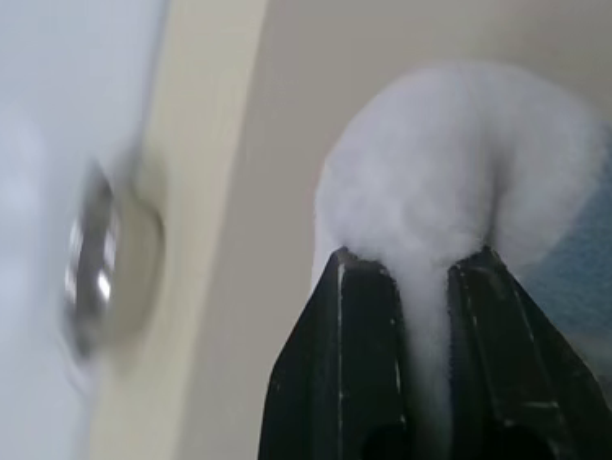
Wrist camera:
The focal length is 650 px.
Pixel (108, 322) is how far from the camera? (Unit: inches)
It's about 19.9 in away.
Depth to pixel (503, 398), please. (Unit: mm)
It's 64 mm away.
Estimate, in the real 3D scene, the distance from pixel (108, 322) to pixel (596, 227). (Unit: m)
Somewhere around 0.460 m.
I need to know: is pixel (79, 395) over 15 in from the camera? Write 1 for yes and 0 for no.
1
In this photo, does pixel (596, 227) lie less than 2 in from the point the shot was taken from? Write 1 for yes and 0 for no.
0
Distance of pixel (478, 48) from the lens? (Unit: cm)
Maybe 21.5 cm.
